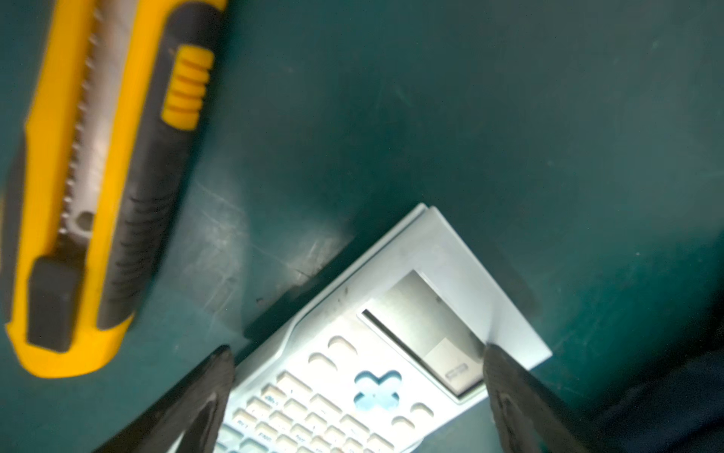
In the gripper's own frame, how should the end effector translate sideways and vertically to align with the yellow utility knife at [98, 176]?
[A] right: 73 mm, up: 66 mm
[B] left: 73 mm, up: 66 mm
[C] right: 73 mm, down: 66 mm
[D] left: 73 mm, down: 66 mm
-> [B]
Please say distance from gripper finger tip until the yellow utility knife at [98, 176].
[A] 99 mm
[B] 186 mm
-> [A]
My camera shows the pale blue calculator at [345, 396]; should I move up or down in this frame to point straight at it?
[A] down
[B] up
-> [A]
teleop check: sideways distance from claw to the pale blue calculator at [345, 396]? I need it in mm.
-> Left: 5 mm.
